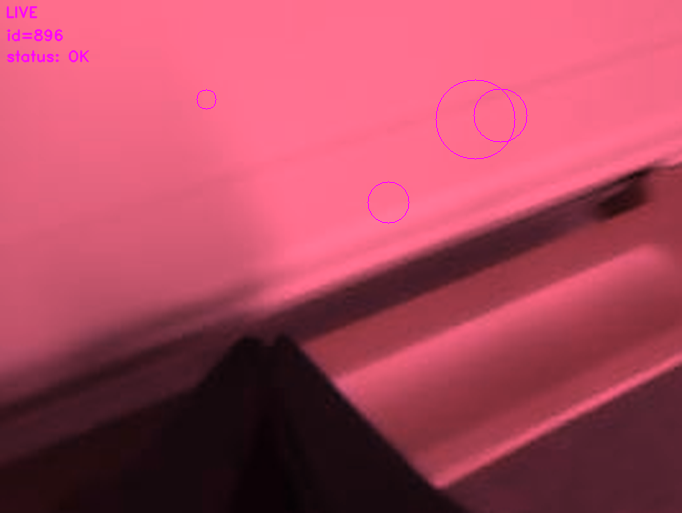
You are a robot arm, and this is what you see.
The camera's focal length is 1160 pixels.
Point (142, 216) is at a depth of 12.4 cm.
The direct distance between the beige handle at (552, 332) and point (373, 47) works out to 4.5 cm.
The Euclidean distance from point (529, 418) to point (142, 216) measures 5.8 cm.
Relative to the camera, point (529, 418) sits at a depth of 15.1 cm.
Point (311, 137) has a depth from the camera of 13.6 cm.
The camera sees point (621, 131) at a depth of 15.8 cm.
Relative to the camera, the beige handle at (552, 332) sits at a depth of 15.6 cm.
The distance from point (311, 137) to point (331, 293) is 2.2 cm.
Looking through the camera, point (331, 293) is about 14.7 cm away.
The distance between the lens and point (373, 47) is 14.4 cm.
